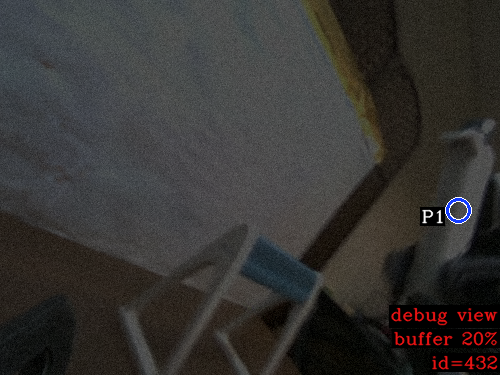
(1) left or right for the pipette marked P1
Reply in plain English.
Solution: To bring the tool in line with the pipette marked P1, nudge it right.
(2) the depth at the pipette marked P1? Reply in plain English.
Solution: The distance between the camera and the pipette marked P1 comes out to 24.5 cm.
